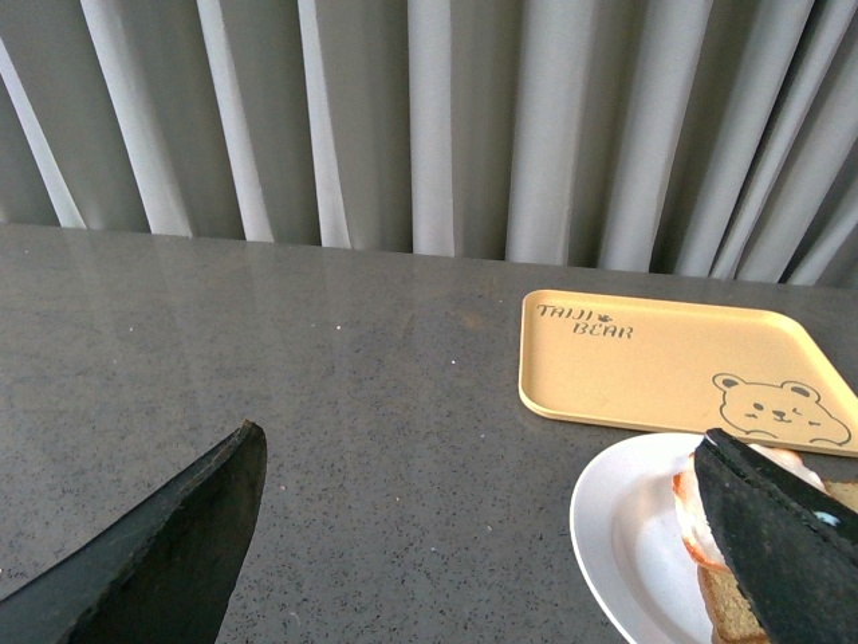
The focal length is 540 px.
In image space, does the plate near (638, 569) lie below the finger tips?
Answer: Yes.
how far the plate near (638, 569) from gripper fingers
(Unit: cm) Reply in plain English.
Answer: Right now, the plate near (638, 569) is 30.4 centimeters from the gripper tips.
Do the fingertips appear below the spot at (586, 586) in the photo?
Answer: No.
